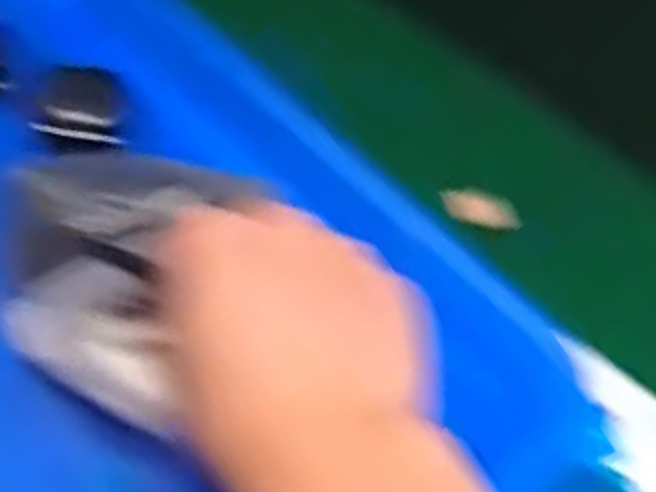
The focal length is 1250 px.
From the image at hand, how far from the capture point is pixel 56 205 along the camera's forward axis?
460 millimetres

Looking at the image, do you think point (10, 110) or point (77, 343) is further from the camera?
point (10, 110)

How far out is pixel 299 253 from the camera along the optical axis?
386 mm

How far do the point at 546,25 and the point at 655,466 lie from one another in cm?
73.3

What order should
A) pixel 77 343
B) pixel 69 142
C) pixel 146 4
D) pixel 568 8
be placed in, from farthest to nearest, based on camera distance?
pixel 568 8 → pixel 146 4 → pixel 69 142 → pixel 77 343

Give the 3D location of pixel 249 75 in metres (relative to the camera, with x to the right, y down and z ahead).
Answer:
(-0.034, -0.073, 0.530)

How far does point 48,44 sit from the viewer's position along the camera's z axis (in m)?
0.551

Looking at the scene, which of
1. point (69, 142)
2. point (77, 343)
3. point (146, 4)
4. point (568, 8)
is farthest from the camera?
point (568, 8)

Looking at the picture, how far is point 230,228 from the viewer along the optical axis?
0.384 metres

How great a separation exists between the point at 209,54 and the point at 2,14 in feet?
0.315

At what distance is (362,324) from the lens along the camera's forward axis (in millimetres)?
384

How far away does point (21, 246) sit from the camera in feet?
1.473

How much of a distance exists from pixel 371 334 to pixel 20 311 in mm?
140

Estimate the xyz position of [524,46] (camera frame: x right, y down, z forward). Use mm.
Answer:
(182, -184, 1145)

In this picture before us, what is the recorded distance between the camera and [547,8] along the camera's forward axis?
3.635ft

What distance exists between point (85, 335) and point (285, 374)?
0.107 m

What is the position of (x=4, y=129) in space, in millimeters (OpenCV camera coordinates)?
(-130, -47, 500)

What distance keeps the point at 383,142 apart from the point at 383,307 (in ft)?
0.867

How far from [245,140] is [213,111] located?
0.028 meters

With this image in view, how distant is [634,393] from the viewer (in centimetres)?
47.0

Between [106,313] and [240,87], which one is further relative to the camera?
[240,87]

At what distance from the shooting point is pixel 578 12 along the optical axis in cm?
112.0

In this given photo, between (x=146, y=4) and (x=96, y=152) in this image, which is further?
(x=146, y=4)
